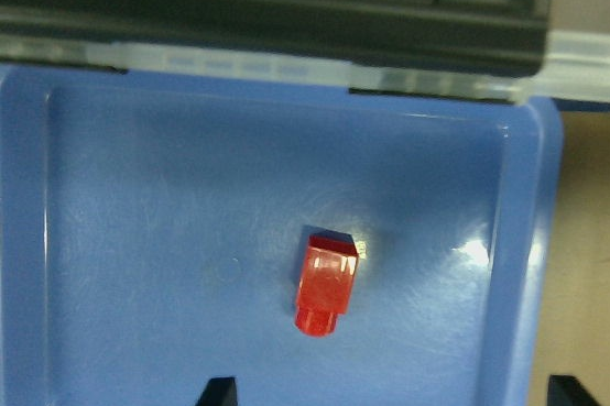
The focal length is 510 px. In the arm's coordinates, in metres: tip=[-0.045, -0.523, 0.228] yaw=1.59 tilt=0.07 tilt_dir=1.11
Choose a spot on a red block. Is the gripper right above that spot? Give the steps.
Red block: at (331, 259)
Going straight down, the gripper lands at: (357, 253)
Error right in the image ~ -0.016 m
Error up in the image ~ -0.002 m
Image right, in the arm's axes = (cos(yaw), sin(yaw)) = (cos(1.59), sin(1.59)) = (-0.019, 1.000)
Image up, in the arm's axes = (-sin(yaw), cos(yaw)) = (-1.000, -0.019)
Move = error right * image right + error up * image up = -0.016 * (-0.019, 1.000) + (-0.002) * (-1.000, -0.019) = (0.002, -0.016) m
New position = tip + move = (-0.045, -0.523) + (0.002, -0.016) = (-0.043, -0.539) m
Length of the move = sqrt(0.002**2 + (-0.016)**2) = 0.016 m
Lined up (within 0.02 m)? 0.016 < 0.02, so yes
